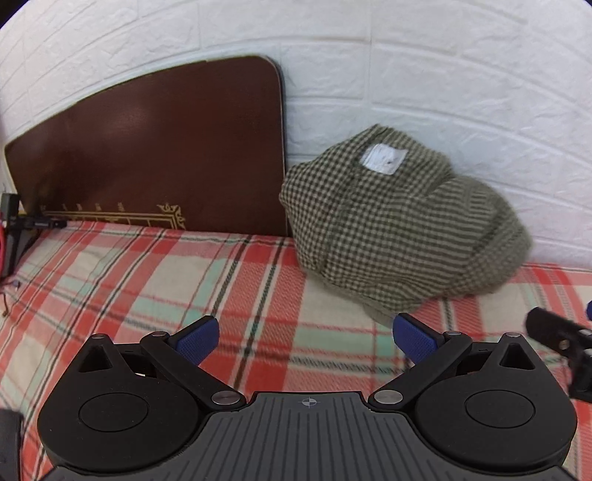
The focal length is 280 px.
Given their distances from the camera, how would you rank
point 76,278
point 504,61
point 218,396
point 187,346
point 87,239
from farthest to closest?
1. point 87,239
2. point 76,278
3. point 504,61
4. point 187,346
5. point 218,396

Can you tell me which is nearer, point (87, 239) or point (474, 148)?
point (474, 148)

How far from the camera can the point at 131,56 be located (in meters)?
0.26

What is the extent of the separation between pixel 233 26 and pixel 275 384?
0.39 meters

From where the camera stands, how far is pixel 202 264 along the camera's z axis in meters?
0.35

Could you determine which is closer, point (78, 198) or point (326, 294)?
point (326, 294)

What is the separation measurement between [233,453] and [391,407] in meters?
0.04

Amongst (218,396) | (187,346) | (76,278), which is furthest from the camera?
(76,278)

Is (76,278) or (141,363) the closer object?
(141,363)

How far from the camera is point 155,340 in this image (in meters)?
0.09

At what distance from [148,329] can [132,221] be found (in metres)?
0.26

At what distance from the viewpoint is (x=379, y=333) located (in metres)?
0.26

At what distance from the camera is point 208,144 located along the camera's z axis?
0.32 meters

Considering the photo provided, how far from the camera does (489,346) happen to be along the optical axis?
0.08 meters

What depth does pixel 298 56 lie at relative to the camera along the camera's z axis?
9.91 inches

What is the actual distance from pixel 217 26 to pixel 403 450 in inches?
15.13

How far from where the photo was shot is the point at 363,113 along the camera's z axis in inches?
11.11

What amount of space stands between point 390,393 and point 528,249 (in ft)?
0.87

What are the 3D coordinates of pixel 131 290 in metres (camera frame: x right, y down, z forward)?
(-0.233, 0.052, 0.312)

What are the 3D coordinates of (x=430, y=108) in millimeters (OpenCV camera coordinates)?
(142, -164, 261)

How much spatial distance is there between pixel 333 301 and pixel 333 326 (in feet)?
0.10

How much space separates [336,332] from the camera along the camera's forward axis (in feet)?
0.88

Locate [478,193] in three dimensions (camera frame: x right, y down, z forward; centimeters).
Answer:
(17.3, -5.8, 23.2)
